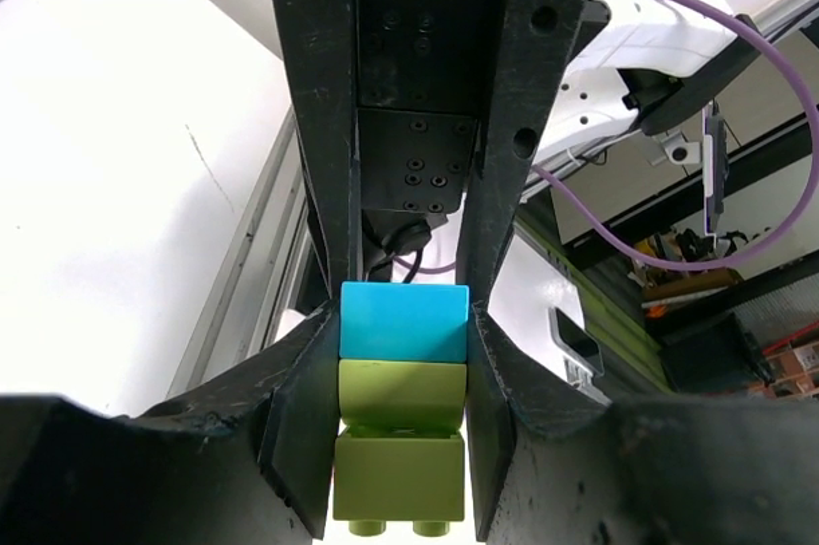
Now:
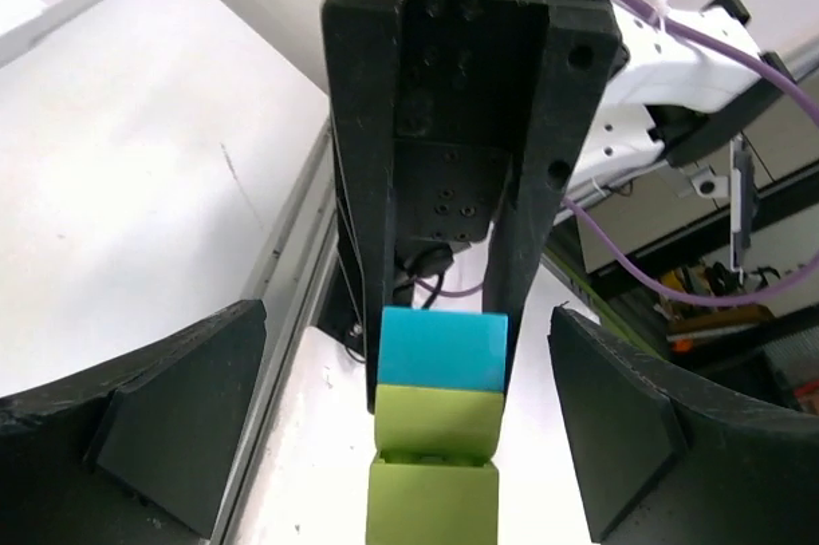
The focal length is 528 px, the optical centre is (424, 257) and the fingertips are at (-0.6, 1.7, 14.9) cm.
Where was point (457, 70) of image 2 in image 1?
[419, 34]
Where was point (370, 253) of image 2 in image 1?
[334, 228]
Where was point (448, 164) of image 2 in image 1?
[415, 133]
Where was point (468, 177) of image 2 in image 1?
[437, 146]
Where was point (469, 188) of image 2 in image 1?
[439, 157]
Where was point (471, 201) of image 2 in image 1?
[441, 171]
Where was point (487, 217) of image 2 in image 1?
[459, 187]
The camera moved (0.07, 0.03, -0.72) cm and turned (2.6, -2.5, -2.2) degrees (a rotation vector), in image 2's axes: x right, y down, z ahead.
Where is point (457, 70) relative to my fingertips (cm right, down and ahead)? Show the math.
Match in image 1: (419, 34)
Lens distortion: small
Without the rotation = (419, 34) rotated by (-2.6, 2.5, 2.2) degrees = (450, 62)
Disparity in y = 62 − 70 = -8 px, too small to triangulate
Depth ≈ 16.2 cm
Right of the camera = (x − centre x) × depth ÷ focal length = (457 − 424) × 16.2 ÷ 528 = 1.0 cm
Down from the camera = (y − centre y) × depth ÷ focal length = (70 − 257) × 16.2 ÷ 528 = -5.7 cm
From the fingertips = (right, down, depth) − fingertips = (1.0, -5.7, 16.2) − (-0.6, 1.7, 14.9) = (1.6, -7.4, 1.3) cm
Between the fingers? no
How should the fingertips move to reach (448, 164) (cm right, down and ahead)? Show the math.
Match in image 1: (415, 133)
Lens distortion: small
Without the rotation = (415, 133) rotated by (-2.6, 2.5, 2.2) degrees = (442, 158)
Disparity in x = 442 − 448 = -6 px, too small to triangulate
Depth ≈ 18.9 cm
Right of the camera = (x − centre x) × depth ÷ focal length = (448 − 424) × 18.9 ÷ 528 = 0.9 cm
Down from the camera = (y − centre y) × depth ÷ focal length = (164 − 257) × 18.9 ÷ 528 = -3.3 cm
From the fingertips = (right, down, depth) − fingertips = (0.9, -3.3, 18.9) − (-0.6, 1.7, 14.9) = (1.5, -5.0, 4.0) cm
Between the fingers? no
